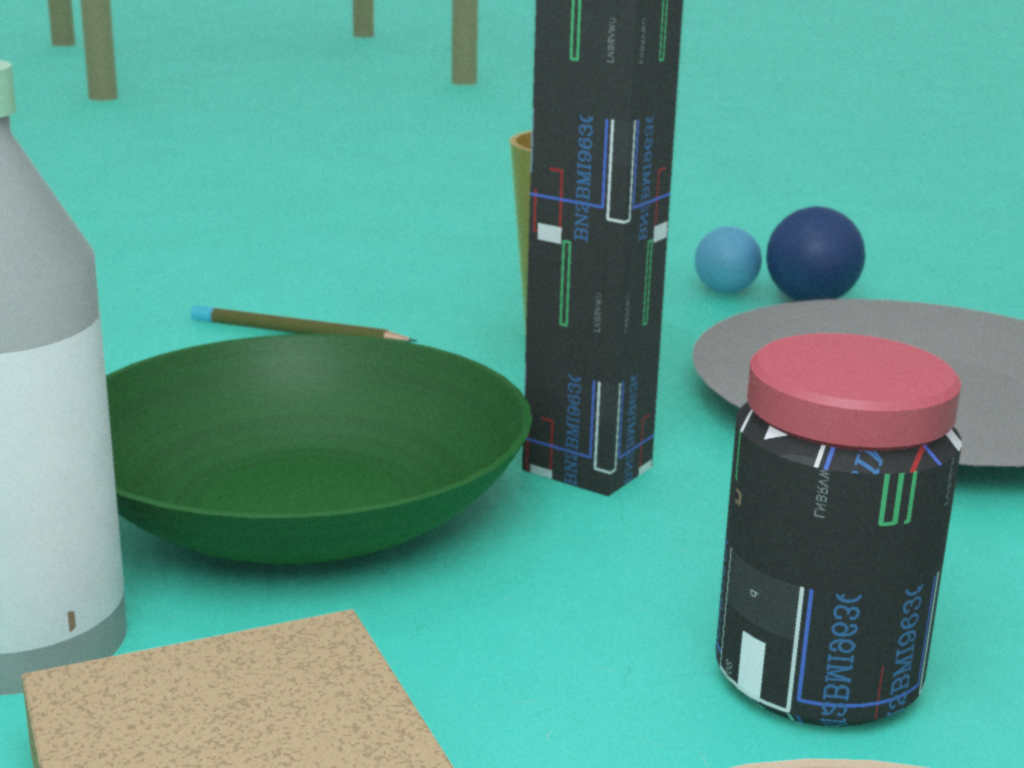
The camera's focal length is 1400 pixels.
* **point-to-point distance the jar near [837, 526]–the spot at pixel [598, 107]:** 20 centimeters
* **the jar near [837, 526] depth:** 40 centimeters
* **Euclidean distance the spot at pixel [261, 659] to the ball near [815, 254]:** 48 centimeters
* **more distant of the ball near [815, 254] / the bowl near [307, 443]:** The ball
* **depth of the spot at pixel [598, 107]:** 52 centimeters
